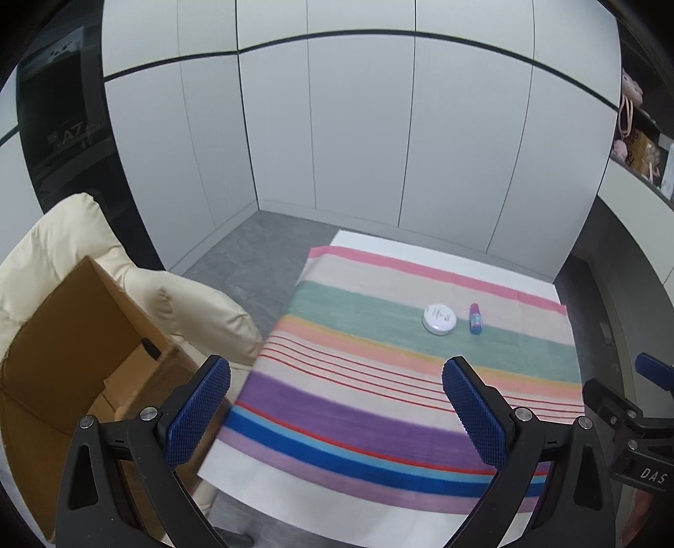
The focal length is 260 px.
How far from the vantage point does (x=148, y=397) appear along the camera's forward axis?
15.4 centimetres

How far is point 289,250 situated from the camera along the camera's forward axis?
1281 millimetres

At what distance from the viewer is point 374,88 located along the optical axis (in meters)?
0.837

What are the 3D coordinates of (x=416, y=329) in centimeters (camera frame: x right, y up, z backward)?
(12.9, -7.1, -38.9)

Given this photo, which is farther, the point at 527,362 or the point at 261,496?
the point at 527,362

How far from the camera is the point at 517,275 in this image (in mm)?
471

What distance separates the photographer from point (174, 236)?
1.055 m

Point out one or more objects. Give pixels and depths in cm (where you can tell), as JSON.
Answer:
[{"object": "striped cloth", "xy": [379, 380], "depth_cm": 33.2}, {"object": "cream cushion", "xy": [55, 236]}]

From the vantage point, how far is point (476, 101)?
2.277 feet

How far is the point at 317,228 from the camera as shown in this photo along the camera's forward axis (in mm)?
1418

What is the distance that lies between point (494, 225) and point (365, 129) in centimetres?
73.0

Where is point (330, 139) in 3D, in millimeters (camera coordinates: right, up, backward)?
(-19, 689, -1088)

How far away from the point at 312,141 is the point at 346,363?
113.3 centimetres

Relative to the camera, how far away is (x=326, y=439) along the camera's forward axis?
0.901 feet

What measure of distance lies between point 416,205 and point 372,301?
87.5 centimetres

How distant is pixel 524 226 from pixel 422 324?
0.962 metres

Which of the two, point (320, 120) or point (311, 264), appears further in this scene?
point (320, 120)

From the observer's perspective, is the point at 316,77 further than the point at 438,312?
Yes
